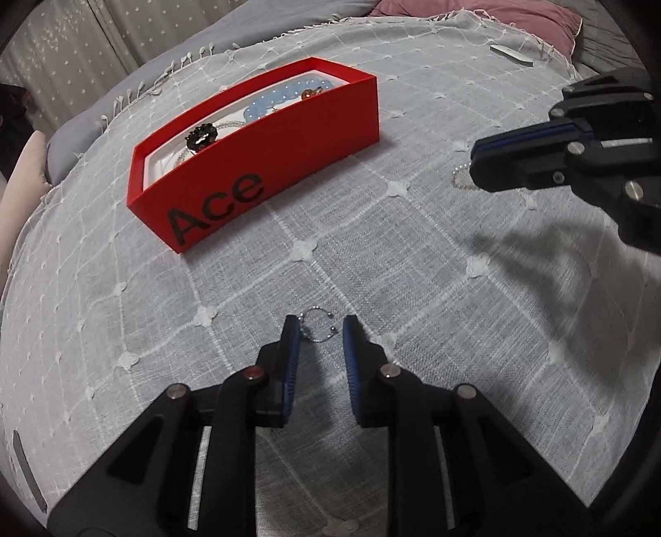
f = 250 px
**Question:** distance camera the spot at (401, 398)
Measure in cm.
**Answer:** 6.4 centimeters.

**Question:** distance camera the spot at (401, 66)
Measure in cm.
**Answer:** 25.9 centimeters.

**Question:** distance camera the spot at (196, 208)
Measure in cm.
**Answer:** 14.6 centimeters.

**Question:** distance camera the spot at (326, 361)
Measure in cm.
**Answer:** 11.4 centimeters.

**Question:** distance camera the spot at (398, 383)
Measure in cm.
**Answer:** 7.0 centimeters.

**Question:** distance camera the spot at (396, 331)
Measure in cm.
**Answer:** 11.4 centimeters.

